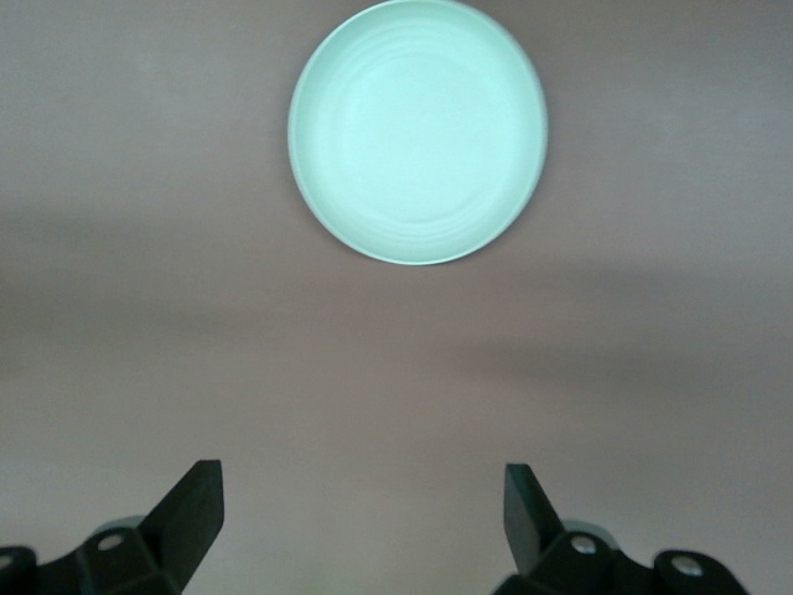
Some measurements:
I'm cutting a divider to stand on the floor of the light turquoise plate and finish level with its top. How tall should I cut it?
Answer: 1.7 cm
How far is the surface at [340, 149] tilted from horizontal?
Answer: 7°
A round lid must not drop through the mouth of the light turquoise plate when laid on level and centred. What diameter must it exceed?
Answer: 21.9 cm
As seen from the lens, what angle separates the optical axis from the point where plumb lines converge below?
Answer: 15°
